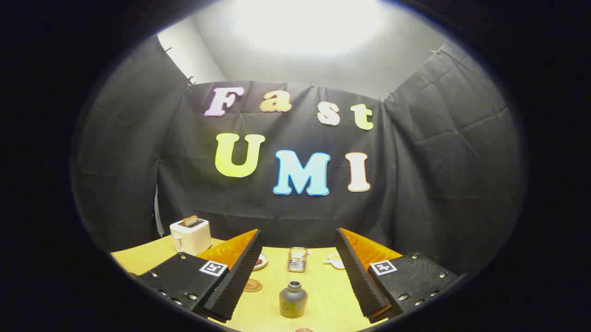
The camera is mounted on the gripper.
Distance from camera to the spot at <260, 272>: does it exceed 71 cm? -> no
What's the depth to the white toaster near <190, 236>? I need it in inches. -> 17.2 in
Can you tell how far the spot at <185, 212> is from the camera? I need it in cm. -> 77.7 cm
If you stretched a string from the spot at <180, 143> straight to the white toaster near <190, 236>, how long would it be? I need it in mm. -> 841 mm
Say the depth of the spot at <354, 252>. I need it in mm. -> 93 mm
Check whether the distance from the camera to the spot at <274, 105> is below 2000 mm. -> yes
